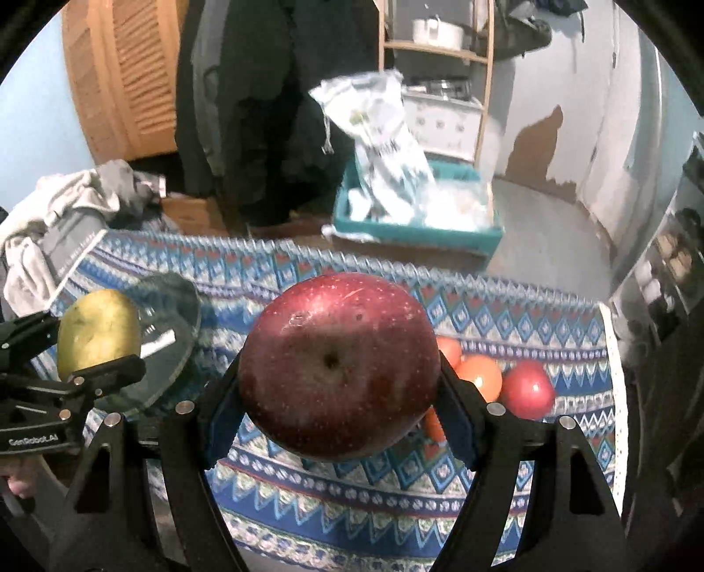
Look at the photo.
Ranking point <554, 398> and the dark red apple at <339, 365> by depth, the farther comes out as point <554, 398>.
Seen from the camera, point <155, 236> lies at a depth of 47.3 centimeters.
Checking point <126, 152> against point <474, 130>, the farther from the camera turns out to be point <126, 152>.
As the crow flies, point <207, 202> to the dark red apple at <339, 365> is 93.7 centimeters.
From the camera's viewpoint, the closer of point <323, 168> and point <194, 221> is point <323, 168>.
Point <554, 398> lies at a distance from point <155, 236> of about 72.1 centimeters.
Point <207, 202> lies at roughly 83.0 centimeters from the camera.
